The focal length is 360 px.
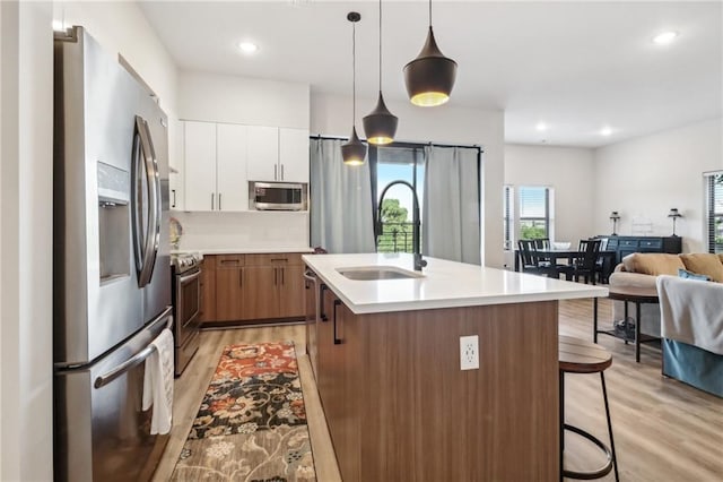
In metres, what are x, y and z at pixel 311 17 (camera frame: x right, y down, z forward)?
(-0.45, -1.98, 3.16)

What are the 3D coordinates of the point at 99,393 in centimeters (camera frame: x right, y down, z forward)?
(-85, 49, 115)

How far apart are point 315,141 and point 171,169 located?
1.94 m

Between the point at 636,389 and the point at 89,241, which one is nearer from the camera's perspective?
the point at 89,241

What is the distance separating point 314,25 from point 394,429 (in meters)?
3.38

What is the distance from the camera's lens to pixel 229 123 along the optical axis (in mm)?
4324

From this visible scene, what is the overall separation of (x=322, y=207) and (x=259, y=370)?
8.65 ft

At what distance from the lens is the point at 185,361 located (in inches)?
117

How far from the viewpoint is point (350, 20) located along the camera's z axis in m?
3.20

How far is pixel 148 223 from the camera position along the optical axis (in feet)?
5.06

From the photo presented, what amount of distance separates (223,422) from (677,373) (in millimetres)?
3232

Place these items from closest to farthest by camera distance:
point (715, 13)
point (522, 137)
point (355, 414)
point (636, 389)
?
point (355, 414)
point (636, 389)
point (715, 13)
point (522, 137)

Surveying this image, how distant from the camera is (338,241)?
5.12m

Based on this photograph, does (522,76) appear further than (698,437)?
Yes

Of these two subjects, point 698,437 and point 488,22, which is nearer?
point 698,437

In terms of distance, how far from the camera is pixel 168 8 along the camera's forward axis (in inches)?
119

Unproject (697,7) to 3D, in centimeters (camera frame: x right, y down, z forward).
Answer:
(288, -200, 305)

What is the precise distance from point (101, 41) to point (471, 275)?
108 inches

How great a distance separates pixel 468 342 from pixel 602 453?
119cm

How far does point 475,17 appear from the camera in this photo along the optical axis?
3156 millimetres

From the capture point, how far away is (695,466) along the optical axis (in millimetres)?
1718

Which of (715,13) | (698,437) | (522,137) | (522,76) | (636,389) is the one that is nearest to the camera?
(698,437)

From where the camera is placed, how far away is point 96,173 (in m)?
1.16
